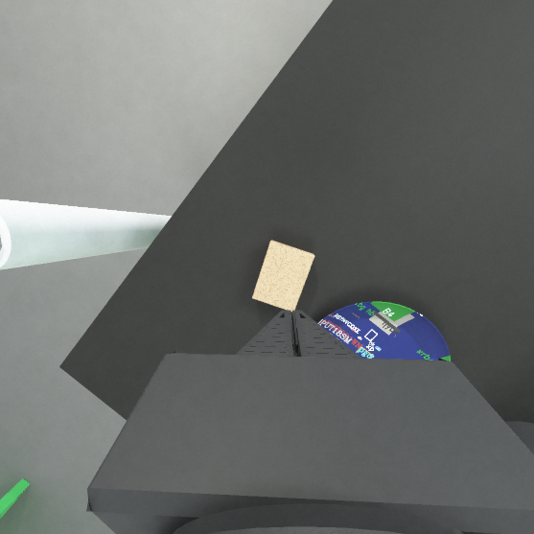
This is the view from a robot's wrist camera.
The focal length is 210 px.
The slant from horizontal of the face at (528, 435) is 75 deg.
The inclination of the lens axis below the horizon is 78 deg.
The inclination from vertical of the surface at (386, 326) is 89 deg.
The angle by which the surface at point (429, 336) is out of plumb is 62 deg.
